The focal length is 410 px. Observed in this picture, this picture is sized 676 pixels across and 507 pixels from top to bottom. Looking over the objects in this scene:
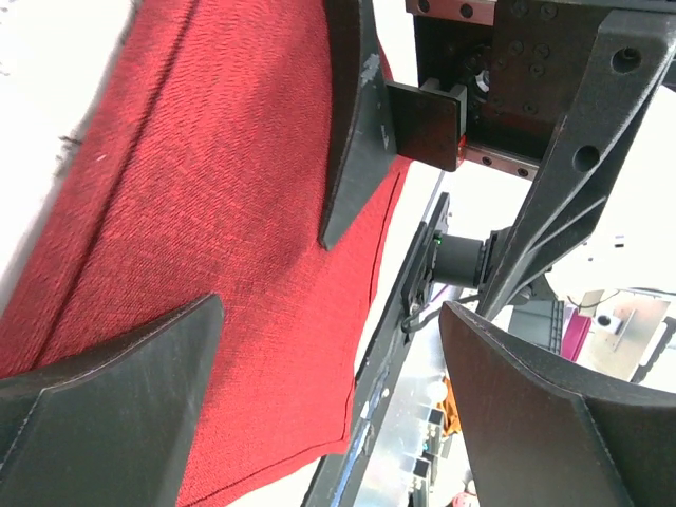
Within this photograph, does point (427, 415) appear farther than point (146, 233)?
Yes

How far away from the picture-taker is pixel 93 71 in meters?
0.10

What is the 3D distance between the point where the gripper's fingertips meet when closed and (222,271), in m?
0.04

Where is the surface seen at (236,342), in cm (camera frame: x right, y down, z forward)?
(-4.5, 3.6, 17.6)

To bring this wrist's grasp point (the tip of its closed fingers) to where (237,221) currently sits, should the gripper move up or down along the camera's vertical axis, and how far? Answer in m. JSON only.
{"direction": "up", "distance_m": 0.033}

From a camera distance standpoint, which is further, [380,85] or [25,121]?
[380,85]

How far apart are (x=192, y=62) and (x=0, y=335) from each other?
0.297 feet

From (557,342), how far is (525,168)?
2.83m

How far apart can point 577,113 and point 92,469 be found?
0.570ft

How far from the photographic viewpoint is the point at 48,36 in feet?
0.30

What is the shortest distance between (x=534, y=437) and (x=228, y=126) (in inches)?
5.17

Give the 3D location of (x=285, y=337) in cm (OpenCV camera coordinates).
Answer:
(-2.9, 4.1, 21.7)

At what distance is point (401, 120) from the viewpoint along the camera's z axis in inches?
9.07

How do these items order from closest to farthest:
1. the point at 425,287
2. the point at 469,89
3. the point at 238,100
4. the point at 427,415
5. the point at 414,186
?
the point at 238,100 → the point at 469,89 → the point at 414,186 → the point at 425,287 → the point at 427,415

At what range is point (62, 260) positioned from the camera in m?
0.10

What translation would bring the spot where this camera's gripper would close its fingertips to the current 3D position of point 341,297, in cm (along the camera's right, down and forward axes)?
(0.7, 0.7, 12.8)

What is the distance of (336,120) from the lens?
21.0cm

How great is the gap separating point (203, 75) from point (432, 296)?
0.51m

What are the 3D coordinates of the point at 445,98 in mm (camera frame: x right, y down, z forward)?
(51, -79, 203)

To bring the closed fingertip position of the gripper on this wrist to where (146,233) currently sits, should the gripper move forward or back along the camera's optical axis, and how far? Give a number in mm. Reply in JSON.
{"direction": "back", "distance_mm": 25}

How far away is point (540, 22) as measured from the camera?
5.85 inches

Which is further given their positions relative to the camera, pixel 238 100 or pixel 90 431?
pixel 238 100

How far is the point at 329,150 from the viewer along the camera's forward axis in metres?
0.22

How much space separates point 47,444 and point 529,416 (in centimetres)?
8.7

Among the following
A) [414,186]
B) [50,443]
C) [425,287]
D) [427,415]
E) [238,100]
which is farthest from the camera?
[427,415]

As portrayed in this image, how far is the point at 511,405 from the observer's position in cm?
8.7

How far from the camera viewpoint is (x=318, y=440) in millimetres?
286
